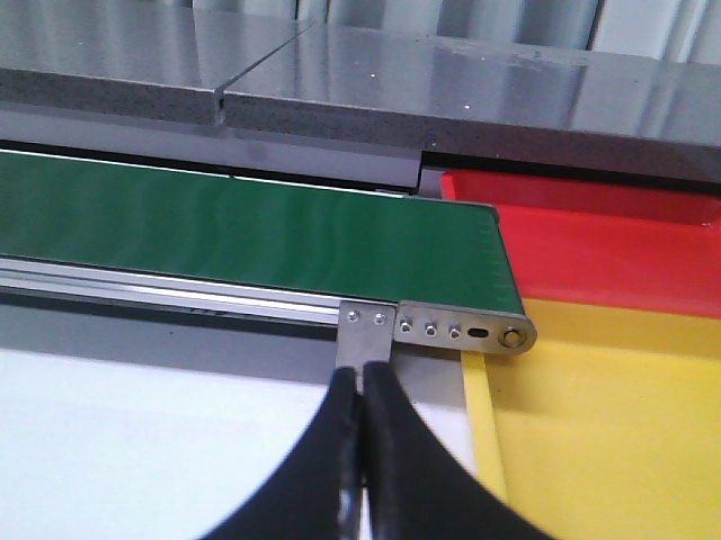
- Which word, right or left, makes 'the green conveyor belt at (114, 216) is not to the ___ of the gripper' true from the camera's view?
= right
- Suppose another picture is butted against this photo's right edge. Is the yellow tray at (597, 424) nearer that shared border than the opposite edge?
= yes
